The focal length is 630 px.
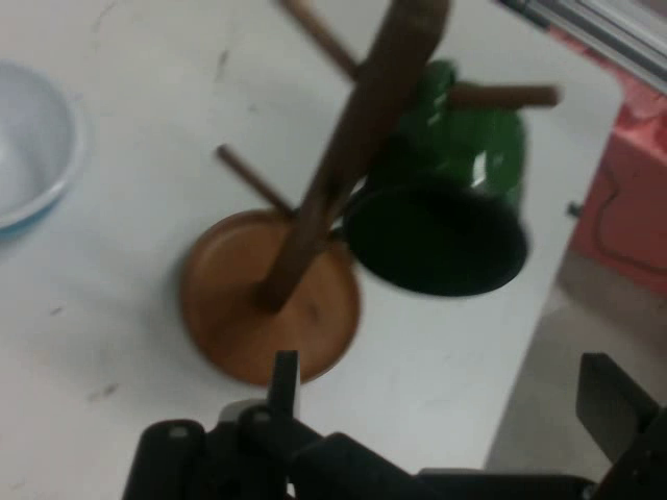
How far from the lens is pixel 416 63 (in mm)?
251

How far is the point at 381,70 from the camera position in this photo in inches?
10.14

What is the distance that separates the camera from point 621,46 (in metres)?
0.904

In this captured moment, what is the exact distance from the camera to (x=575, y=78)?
72.2 centimetres

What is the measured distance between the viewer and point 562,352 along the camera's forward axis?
1.400 m

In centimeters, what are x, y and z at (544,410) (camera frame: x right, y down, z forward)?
(44.4, 34.3, 134.2)

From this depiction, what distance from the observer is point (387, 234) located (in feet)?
1.099

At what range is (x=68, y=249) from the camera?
0.491m

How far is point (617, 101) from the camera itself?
28.44 inches

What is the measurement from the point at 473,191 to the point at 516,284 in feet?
1.113

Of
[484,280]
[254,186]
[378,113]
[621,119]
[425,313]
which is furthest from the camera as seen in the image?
[621,119]

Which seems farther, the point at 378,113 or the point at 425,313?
the point at 425,313

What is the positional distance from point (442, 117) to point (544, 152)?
419 mm

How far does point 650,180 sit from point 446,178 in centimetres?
103.5

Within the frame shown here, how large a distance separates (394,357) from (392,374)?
0.014 meters

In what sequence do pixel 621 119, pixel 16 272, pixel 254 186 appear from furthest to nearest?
pixel 621 119, pixel 16 272, pixel 254 186

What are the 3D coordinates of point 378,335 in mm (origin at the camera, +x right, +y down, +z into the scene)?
(37, 73, 528)

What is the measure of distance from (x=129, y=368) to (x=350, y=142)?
10.52 inches

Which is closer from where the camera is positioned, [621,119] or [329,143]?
[329,143]

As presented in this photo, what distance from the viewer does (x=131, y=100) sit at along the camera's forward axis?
0.563m

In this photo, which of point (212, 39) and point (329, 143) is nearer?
point (329, 143)

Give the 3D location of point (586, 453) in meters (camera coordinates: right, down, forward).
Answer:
(0.527, 0.429, 1.332)

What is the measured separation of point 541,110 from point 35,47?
0.504 meters
